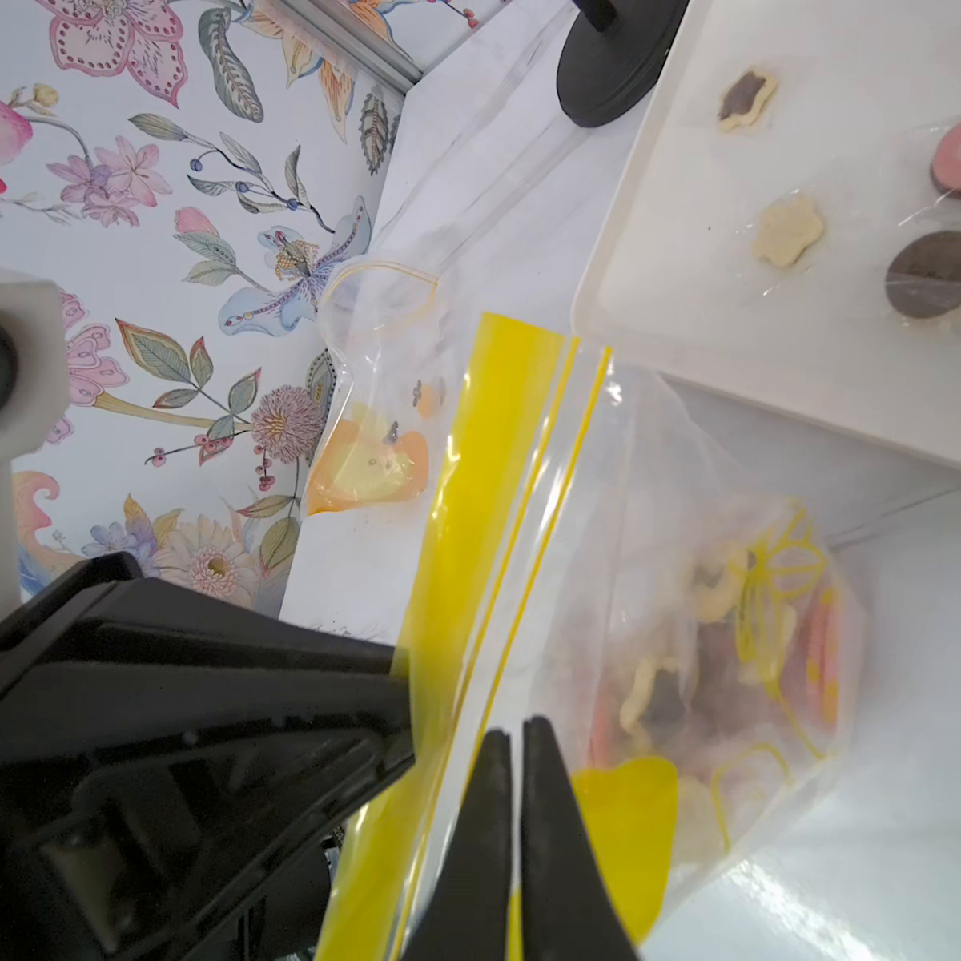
Seen from the gripper's frame, the fingertips reach the black stand @ (x=623, y=38) by moving 7.4 cm right, 16.3 cm up and 37.4 cm forward.
